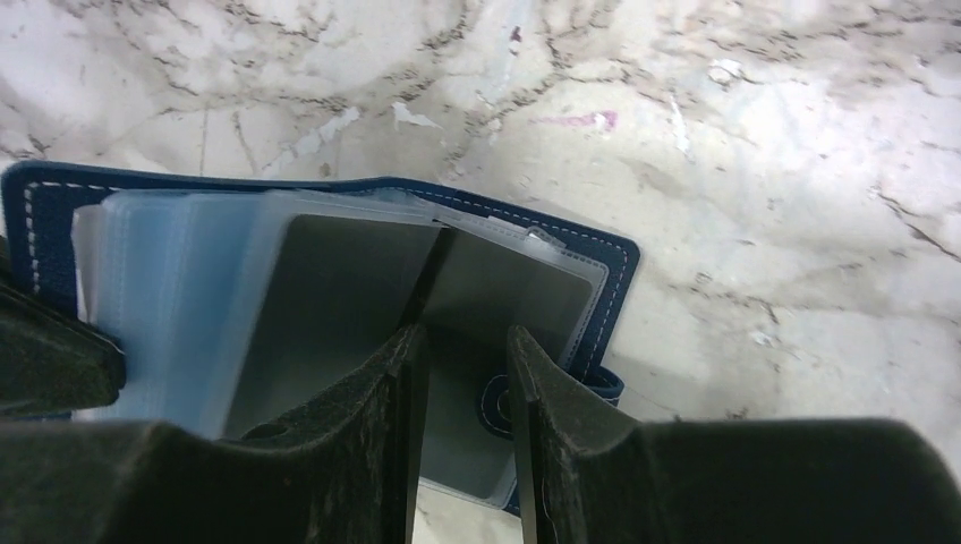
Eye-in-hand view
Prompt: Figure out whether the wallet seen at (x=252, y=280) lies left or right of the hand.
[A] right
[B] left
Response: [B]

